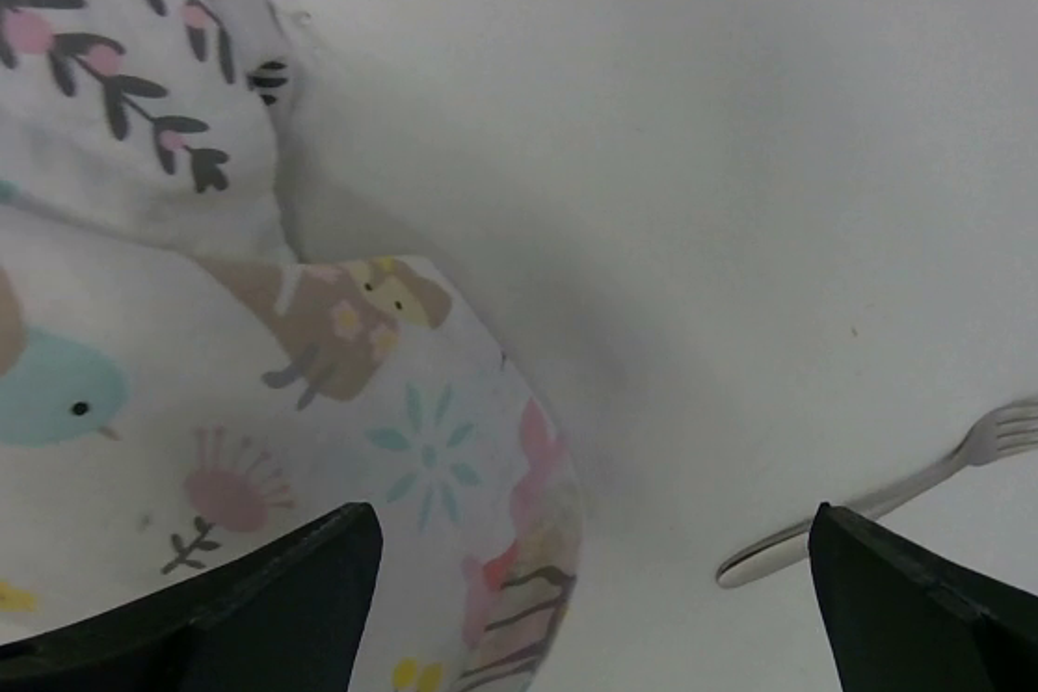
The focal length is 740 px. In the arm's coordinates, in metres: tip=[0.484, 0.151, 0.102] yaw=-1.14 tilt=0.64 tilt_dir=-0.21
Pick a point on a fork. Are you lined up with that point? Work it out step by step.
Fork: at (1014, 428)
Where the gripper would land if lowered straight down: (473, 388)
Offset right in the image ≈ 0.254 m
Offset up in the image ≈ -0.055 m
Image right, in the arm's axes = (cos(yaw), sin(yaw)) = (cos(-1.14), sin(-1.14)) = (0.418, -0.909)
Image up, in the arm's axes = (-sin(yaw), cos(yaw)) = (0.909, 0.418)
Move = offset right × image right + offset up × image up = 0.254 × (0.418, -0.909) + (-0.055) × (0.909, 0.418) = (0.056, -0.254) m
New position = tip + move = (0.484, 0.151) + (0.056, -0.254) = (0.540, -0.103) m
Length of the move = √(0.056² + (-0.254)²) = 0.260 m
Lined up (within 0.02 m)? 0.260 ≥ 0.02, so no
